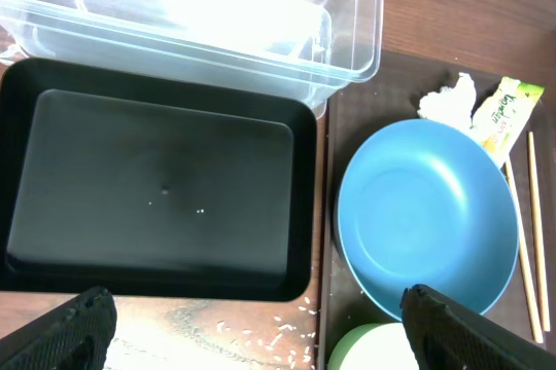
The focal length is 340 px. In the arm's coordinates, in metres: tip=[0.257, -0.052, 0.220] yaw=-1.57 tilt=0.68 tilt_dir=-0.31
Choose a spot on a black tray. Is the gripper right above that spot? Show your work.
Black tray: at (145, 195)
Going straight down, the gripper lands at: (197, 263)
Gap right in the picture: about -0.050 m
Gap up in the picture: about 0.062 m
Picture right, in the arm's axes = (cos(yaw), sin(yaw)) = (cos(-1.57), sin(-1.57)) = (0.001, -1.000)
Picture up, in the arm's axes = (-sin(yaw), cos(yaw)) = (1.000, 0.001)
Move = gap right * picture right + gap up * picture up = -0.050 * (0.001, -1.000) + 0.062 * (1.000, 0.001) = (0.062, 0.050) m
Target = tip + move = (0.257, -0.052) + (0.062, 0.050) = (0.319, -0.002) m
Distance to move = sqrt(0.062^2 + 0.050^2) = 0.080 m
Lined up (within 0.02 m)? 0.080 >= 0.02, so no
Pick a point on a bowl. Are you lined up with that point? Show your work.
Bowl: at (426, 216)
Going straight down, the gripper lands at: (197, 263)
Gap right in the picture: about 0.248 m
Gap up in the picture: about 0.051 m
Picture right, in the arm's axes = (cos(yaw), sin(yaw)) = (cos(-1.57), sin(-1.57)) = (0.001, -1.000)
Picture up, in the arm's axes = (-sin(yaw), cos(yaw)) = (1.000, 0.001)
Move = gap right * picture right + gap up * picture up = 0.248 * (0.001, -1.000) + 0.051 * (1.000, 0.001) = (0.051, -0.248) m
Target = tip + move = (0.257, -0.052) + (0.051, -0.248) = (0.308, -0.300) m
Distance to move = sqrt(0.051^2 + (-0.248)^2) = 0.253 m
Lined up (within 0.02 m)? 0.253 >= 0.02, so no
